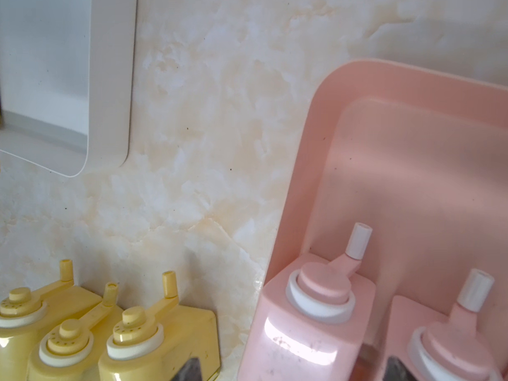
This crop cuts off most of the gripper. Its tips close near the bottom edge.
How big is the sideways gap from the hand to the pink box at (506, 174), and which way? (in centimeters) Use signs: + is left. -11.7
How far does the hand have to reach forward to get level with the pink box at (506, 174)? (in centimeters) 8.6
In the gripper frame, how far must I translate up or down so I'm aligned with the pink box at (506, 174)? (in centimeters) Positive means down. -4.0
